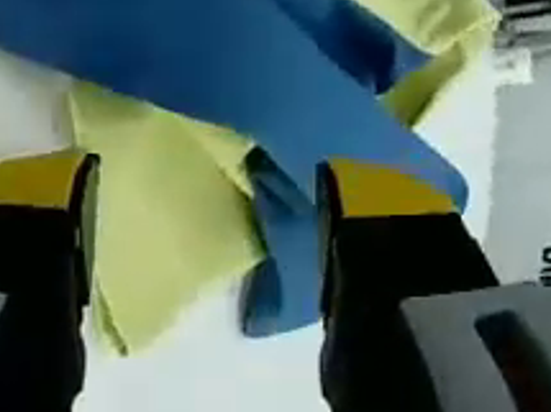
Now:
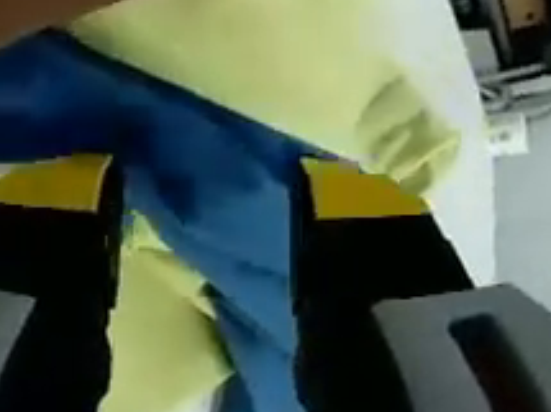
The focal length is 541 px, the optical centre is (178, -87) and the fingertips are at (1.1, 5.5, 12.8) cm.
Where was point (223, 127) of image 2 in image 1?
out of view
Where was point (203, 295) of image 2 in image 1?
[243, 168]
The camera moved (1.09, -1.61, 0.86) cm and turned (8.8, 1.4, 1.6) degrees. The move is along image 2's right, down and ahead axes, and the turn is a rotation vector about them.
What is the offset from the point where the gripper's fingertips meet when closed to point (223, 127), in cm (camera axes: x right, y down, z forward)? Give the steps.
Match in image 1: out of view, so can't triangulate
Depth ~ 12.7 cm
Right of the camera ~ 1.1 cm
Down from the camera ~ 5.4 cm
From the fingertips = (right, down, depth) - fingertips = (1.1, 5.4, 12.7) - (1.1, 5.5, 12.8) = (0.0, -0.1, -0.1) cm
Between the fingers? yes
